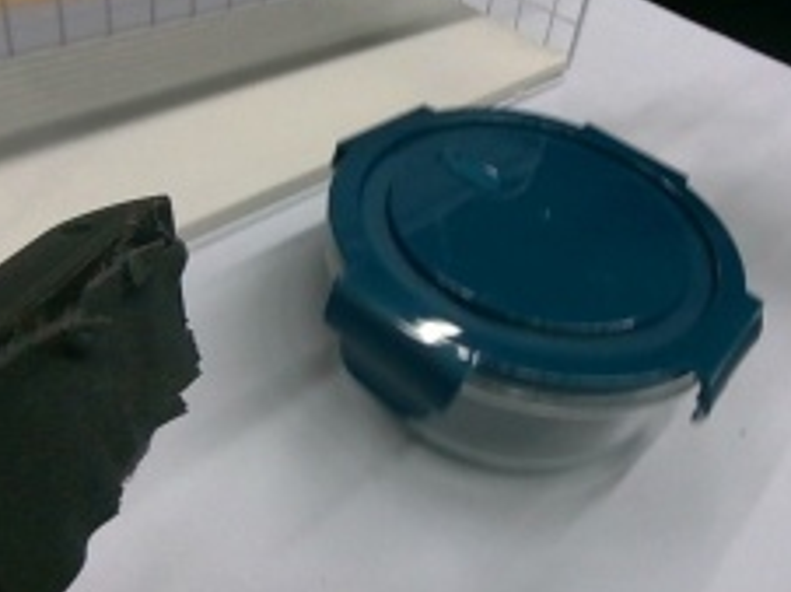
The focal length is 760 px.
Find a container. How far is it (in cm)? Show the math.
Pixel: (537, 257)
Edges: (330, 290), (747, 290)
Size in pixels = 747 - 330 = 417 px
Real size ~ 13.9 cm
Distance = focal length * real size / size in pixels = 760 * 13.9 / 417 = 25.3 cm
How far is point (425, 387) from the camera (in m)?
0.211
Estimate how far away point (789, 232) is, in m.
0.423
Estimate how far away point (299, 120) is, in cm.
38.5
